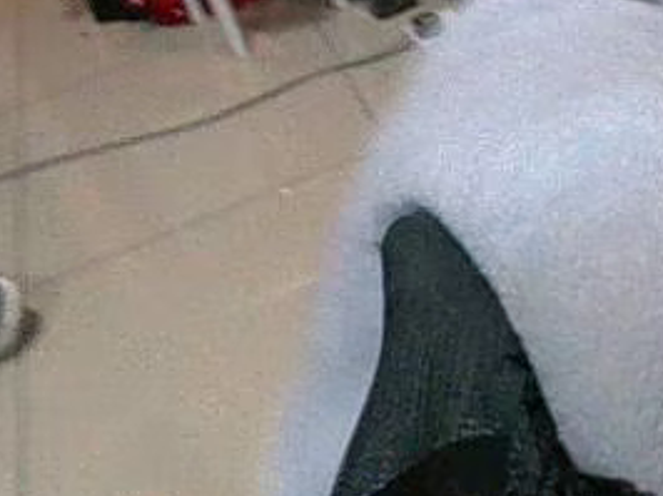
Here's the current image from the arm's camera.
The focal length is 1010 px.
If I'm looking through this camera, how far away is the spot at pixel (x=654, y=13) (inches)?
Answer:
3.8 inches.
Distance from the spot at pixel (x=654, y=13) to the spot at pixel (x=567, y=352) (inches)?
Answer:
2.0 inches.
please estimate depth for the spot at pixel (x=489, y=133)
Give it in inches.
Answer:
2.9 inches.
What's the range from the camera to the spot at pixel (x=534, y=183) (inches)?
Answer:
2.6 inches.
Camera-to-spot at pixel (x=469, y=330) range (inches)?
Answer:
2.6 inches.
